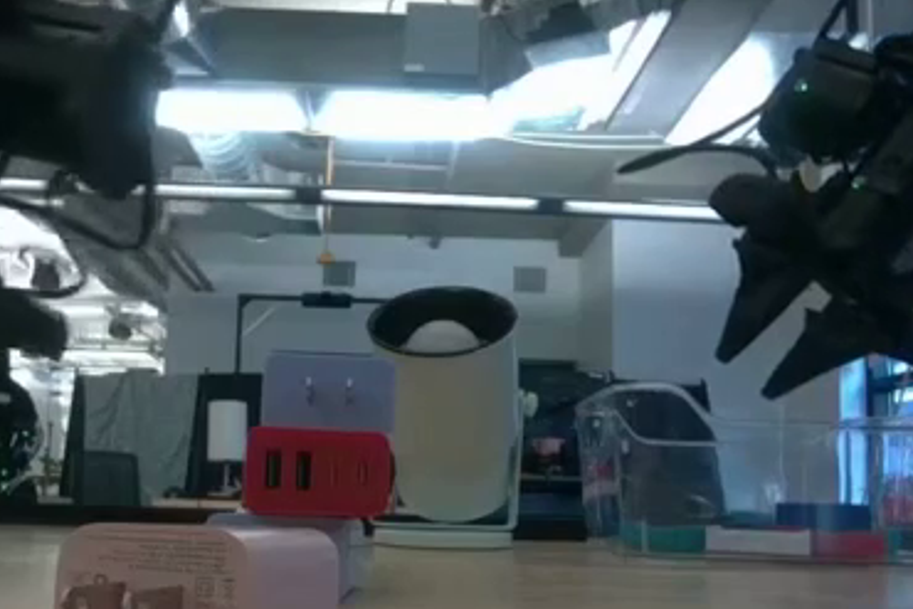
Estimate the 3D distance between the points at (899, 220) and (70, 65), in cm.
47.2
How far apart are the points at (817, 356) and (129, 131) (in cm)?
45.0
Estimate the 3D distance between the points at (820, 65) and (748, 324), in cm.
18.6
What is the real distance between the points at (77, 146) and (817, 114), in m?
0.468
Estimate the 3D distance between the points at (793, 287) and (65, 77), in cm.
41.9
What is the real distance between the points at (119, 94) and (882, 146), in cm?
45.5
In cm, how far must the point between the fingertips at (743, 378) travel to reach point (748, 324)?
4.7
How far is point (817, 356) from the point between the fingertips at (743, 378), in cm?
4.9
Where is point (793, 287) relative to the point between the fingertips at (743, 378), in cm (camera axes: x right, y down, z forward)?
0.8, -5.4, -5.1
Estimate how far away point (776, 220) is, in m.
0.470
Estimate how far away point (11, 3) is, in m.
0.337
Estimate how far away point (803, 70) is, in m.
0.542
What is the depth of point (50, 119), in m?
0.322
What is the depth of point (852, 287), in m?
0.517
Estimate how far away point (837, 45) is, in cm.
54.5
